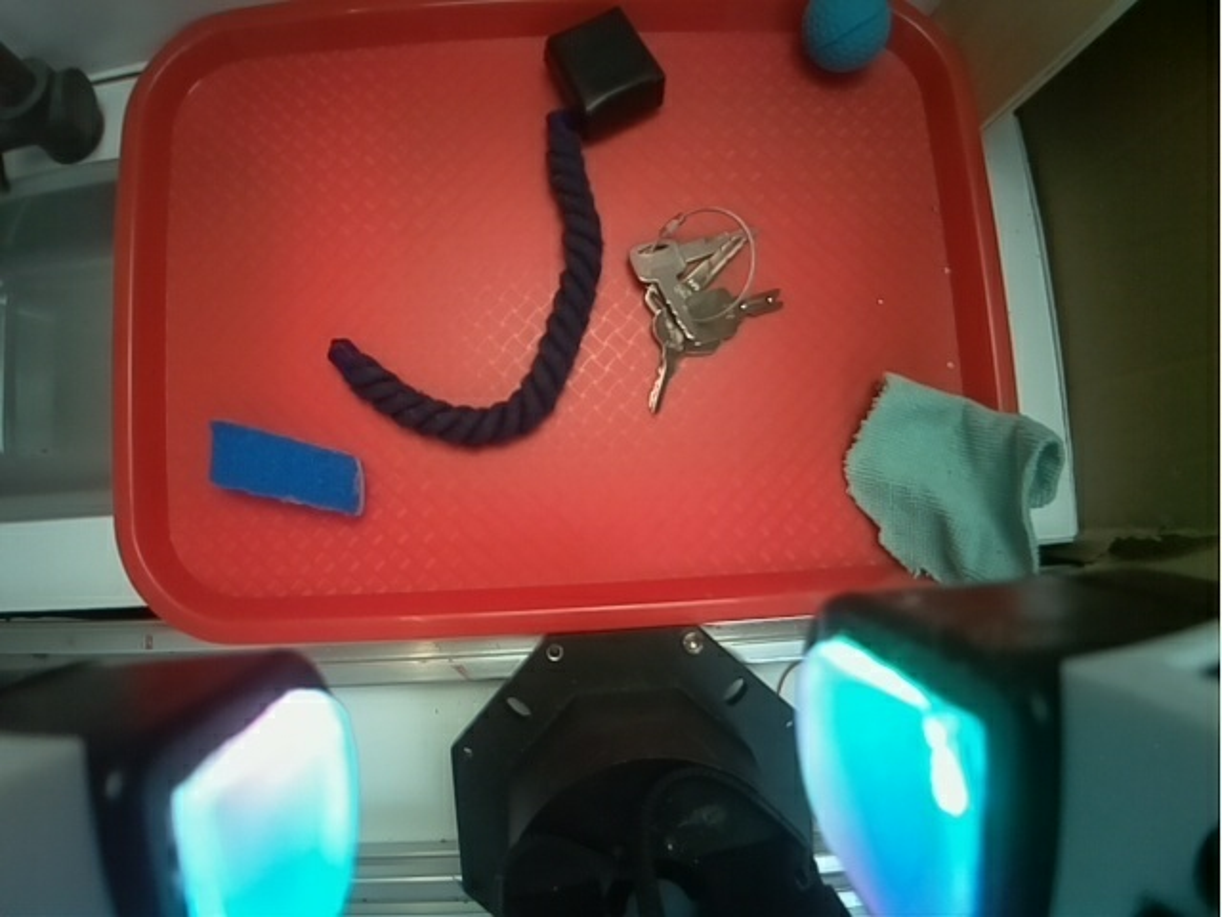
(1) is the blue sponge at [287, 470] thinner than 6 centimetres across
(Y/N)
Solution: Y.
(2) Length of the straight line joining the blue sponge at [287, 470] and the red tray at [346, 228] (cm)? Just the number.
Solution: 12
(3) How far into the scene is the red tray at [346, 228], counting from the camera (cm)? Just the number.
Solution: 30
